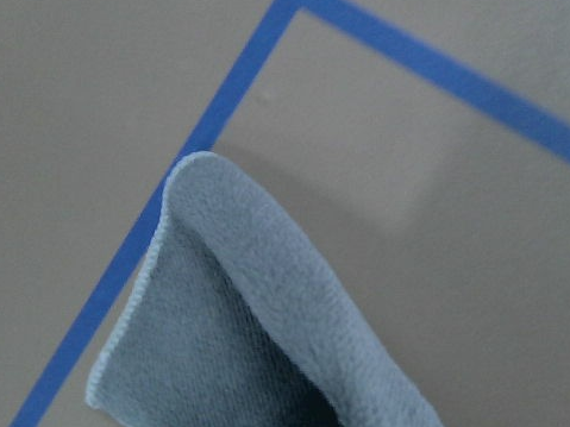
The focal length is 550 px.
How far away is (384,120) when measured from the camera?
186mm

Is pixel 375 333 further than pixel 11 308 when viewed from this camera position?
No

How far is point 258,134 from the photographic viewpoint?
0.197m

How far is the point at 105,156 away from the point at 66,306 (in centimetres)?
6.0

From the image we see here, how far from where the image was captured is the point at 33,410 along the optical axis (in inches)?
8.44

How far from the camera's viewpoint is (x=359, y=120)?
188 millimetres

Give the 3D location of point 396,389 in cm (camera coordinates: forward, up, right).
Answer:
(15.1, -4.9, 3.1)

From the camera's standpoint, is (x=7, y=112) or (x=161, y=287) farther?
(x=7, y=112)

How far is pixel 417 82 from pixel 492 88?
24 mm

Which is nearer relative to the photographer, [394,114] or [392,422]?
[392,422]

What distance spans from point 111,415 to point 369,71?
6.02 inches

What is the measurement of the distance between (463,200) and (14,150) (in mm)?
174

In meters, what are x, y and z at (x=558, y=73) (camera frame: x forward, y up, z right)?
(0.173, 0.044, 0.086)

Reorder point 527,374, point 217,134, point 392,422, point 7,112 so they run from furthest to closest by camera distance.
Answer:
point 7,112
point 217,134
point 527,374
point 392,422

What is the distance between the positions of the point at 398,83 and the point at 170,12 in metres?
0.089

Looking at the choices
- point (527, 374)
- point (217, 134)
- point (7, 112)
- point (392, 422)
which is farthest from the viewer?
point (7, 112)

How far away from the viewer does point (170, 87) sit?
207mm

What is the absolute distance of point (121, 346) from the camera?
0.194 metres

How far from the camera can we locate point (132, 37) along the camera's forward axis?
0.697 feet

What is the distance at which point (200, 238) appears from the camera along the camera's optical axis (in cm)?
18.1

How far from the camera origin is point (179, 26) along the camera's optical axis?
8.17 inches

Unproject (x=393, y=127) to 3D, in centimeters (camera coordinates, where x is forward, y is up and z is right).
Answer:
(18.5, 2.9, 3.6)

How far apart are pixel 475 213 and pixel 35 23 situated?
184 mm
